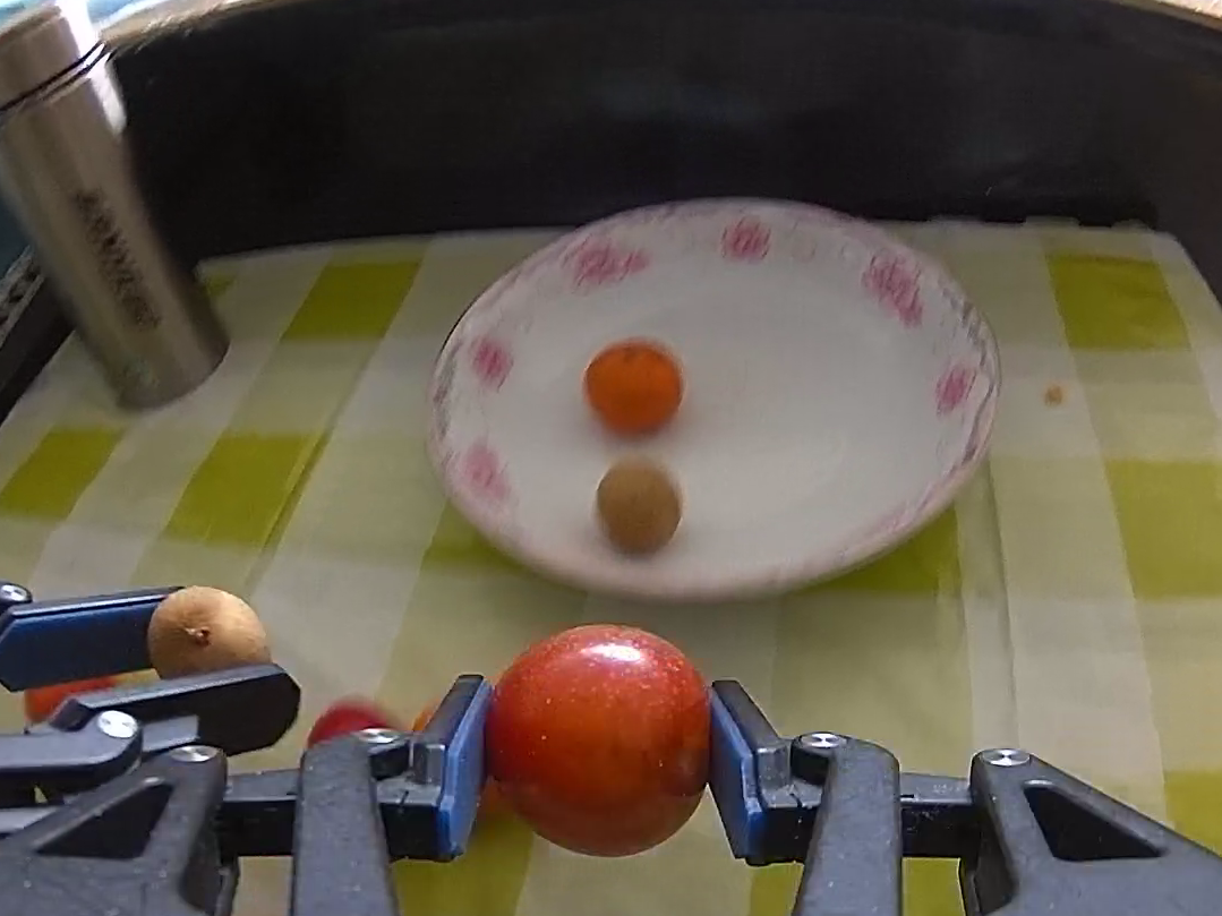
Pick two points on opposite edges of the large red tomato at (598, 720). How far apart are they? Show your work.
True size ~ 3.7 cm
Endpoints: (594, 856), (602, 624)
Size in pixels = sqrt((602 - 594)**2 + (856 - 624)**2) = 232 px
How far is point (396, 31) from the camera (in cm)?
30.5
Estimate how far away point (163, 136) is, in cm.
35.6
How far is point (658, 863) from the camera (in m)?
0.194
